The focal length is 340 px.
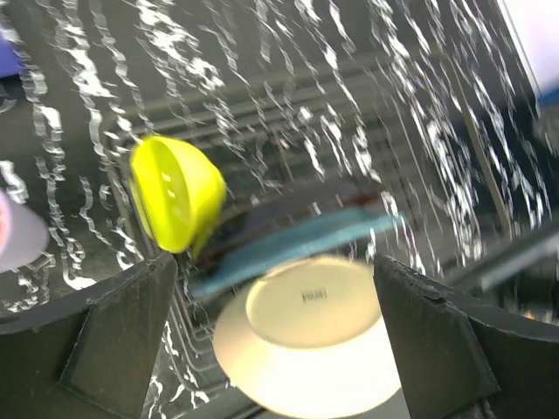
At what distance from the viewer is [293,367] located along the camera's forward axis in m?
0.261

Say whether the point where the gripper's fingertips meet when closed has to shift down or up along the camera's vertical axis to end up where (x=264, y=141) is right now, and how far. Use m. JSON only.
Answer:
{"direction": "up", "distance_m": 0.112}

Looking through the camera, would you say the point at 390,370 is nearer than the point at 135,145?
Yes

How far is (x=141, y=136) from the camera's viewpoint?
401 millimetres

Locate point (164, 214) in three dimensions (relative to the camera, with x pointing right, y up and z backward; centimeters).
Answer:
(-11.9, -0.2, -34.7)

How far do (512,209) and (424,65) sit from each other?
0.281 metres

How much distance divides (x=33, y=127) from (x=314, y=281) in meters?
0.346

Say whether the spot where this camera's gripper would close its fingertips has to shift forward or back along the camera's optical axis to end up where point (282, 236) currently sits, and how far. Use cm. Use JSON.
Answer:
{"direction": "forward", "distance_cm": 9.7}

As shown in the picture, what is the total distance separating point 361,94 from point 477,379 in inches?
19.06

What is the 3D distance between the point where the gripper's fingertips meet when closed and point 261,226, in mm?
105

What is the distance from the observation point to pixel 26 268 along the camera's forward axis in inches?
13.73

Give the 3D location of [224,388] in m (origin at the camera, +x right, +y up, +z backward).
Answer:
(-0.065, -0.204, -0.393)

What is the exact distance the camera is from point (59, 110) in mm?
377

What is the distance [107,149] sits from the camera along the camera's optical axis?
0.387m

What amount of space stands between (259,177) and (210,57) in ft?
0.555

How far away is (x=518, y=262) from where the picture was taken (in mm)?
550

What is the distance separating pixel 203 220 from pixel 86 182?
166 millimetres

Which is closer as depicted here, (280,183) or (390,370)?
(390,370)

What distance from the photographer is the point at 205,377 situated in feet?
1.273

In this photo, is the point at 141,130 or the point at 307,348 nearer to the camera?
the point at 307,348

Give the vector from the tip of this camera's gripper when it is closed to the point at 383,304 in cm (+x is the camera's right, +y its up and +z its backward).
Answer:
(4.3, -1.7, 1.3)

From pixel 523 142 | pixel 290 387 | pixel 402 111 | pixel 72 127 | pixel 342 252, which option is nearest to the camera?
pixel 290 387

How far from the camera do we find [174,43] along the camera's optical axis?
427 millimetres

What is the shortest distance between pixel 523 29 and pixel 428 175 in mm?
374

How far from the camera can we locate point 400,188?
19.73 inches

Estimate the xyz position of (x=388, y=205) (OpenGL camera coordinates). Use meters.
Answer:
(0.155, 0.010, -0.491)

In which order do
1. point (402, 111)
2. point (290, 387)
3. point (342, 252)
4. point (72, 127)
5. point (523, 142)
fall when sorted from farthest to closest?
1. point (523, 142)
2. point (402, 111)
3. point (342, 252)
4. point (72, 127)
5. point (290, 387)
